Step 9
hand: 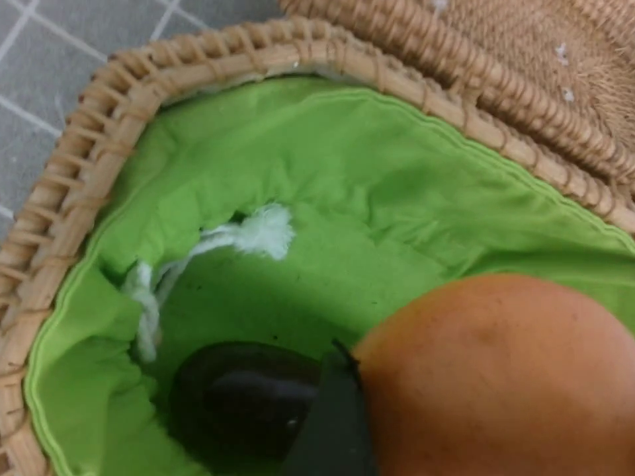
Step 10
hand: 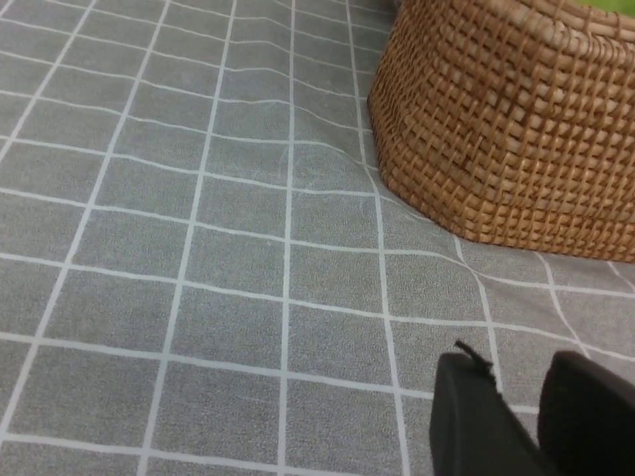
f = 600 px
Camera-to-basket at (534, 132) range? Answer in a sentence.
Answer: The camera's distance to the basket at (534, 132) comes out to 29.0 centimeters.
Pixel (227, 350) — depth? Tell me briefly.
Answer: The distance between the lens and pixel (227, 350) is 24.1 centimeters.
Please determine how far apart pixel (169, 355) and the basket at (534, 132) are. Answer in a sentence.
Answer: Between pixel (169, 355) and the basket at (534, 132), the distance is 19.6 centimeters.
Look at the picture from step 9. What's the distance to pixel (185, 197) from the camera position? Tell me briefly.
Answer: Pixel (185, 197) sits 21.0 centimeters from the camera.
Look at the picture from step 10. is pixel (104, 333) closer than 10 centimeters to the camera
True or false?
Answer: False.
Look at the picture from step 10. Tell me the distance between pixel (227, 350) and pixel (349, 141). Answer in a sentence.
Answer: The direct distance between pixel (227, 350) and pixel (349, 141) works out to 18.0 centimeters.
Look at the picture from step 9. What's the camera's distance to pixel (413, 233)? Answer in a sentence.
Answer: Relative to the camera, pixel (413, 233) sits at a depth of 26.1 centimeters.
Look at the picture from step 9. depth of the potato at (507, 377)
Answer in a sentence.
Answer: Looking through the camera, the potato at (507, 377) is about 10.0 centimeters away.
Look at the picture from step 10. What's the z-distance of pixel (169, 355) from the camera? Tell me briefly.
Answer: Measured from the camera, pixel (169, 355) is 23.2 centimeters away.
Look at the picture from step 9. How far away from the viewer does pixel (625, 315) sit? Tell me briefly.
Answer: The range from the camera to pixel (625, 315) is 25.0 centimeters.
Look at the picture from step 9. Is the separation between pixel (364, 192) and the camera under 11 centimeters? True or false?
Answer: False.
